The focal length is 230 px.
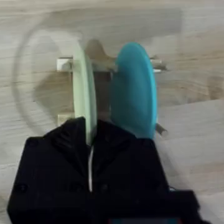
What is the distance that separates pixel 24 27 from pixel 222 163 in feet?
1.05

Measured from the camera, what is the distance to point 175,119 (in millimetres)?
314

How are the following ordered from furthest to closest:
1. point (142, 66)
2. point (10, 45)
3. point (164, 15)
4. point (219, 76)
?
point (219, 76) → point (164, 15) → point (10, 45) → point (142, 66)

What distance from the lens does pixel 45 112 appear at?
28.8 cm

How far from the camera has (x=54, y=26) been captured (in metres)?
0.27

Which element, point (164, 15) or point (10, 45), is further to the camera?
point (164, 15)

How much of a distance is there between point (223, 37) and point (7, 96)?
28.4 centimetres

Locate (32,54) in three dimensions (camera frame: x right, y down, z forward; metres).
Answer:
(-0.099, -0.071, 0.272)

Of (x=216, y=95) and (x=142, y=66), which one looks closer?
(x=142, y=66)

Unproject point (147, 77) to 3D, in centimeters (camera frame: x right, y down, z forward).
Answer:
(3.1, -3.1, 20.5)

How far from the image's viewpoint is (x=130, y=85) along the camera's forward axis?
225mm

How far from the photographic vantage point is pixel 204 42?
0.983 ft

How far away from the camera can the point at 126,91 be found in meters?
0.23

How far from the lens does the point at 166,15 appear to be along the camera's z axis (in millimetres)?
286

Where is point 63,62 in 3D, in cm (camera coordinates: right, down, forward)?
(-5.8, -5.8, 26.3)

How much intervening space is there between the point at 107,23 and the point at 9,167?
0.23m

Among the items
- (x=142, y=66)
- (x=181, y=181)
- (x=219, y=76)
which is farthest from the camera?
(x=181, y=181)

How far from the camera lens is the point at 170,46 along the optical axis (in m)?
0.29

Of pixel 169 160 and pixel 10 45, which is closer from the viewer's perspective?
pixel 10 45

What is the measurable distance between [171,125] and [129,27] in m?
0.14

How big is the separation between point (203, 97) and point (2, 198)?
0.30 m

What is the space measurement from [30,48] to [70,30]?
5.4 cm

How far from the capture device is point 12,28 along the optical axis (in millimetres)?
263
